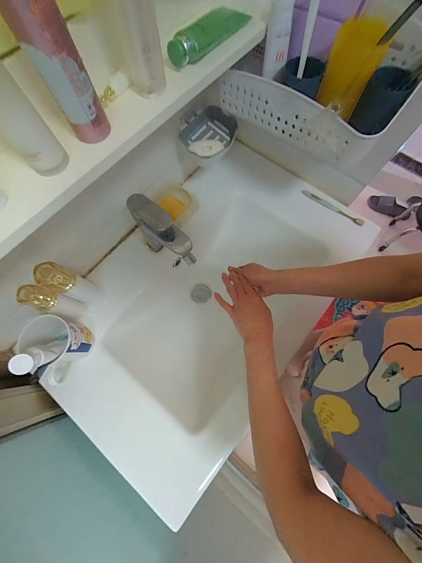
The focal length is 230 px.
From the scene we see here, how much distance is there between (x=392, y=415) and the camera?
0.768 feet

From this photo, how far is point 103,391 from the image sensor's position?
1.571 feet

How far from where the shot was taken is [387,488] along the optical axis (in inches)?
7.23

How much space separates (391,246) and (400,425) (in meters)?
1.444

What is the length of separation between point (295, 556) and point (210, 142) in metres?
0.671

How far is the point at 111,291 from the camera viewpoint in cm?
59.5

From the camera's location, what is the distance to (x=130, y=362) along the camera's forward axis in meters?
0.526

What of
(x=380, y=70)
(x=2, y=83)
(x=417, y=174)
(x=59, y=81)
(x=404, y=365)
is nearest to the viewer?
(x=2, y=83)

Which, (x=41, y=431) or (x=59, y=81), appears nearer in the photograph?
(x=59, y=81)

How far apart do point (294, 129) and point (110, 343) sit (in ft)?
1.933

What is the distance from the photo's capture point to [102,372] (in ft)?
1.600

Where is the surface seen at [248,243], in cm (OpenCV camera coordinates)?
(11.4, -11.5, 68.8)

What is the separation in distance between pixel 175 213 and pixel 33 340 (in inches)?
16.83

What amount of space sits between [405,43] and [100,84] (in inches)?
17.52

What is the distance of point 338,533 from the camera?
0.691 feet

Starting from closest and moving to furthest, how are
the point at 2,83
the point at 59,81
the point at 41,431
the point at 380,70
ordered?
the point at 2,83, the point at 59,81, the point at 380,70, the point at 41,431

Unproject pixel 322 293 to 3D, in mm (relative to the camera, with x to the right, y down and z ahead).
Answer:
(211, 24, 431)

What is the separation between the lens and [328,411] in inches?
10.85

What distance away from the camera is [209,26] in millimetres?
354

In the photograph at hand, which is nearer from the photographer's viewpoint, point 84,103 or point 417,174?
point 84,103

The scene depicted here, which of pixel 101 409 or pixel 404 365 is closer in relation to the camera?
pixel 404 365

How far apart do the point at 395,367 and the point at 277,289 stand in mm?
228

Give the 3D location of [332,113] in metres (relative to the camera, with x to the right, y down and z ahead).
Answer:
(0.189, -0.262, 0.354)
